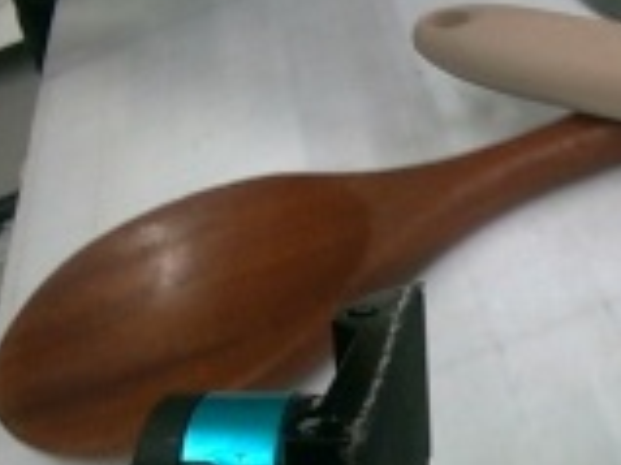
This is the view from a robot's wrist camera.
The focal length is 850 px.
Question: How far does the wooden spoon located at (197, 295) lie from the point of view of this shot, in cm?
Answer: 21.0 cm.

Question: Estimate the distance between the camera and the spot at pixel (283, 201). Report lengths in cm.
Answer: 21.4 cm.

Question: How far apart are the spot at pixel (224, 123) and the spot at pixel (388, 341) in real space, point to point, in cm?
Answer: 19.4 cm.

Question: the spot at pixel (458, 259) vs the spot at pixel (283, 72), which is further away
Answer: The spot at pixel (283, 72).

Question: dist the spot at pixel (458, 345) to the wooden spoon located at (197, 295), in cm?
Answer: 6.7 cm.

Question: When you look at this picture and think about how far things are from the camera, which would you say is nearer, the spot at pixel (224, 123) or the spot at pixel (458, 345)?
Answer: The spot at pixel (458, 345).

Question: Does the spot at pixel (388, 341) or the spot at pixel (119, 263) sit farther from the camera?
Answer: The spot at pixel (119, 263).

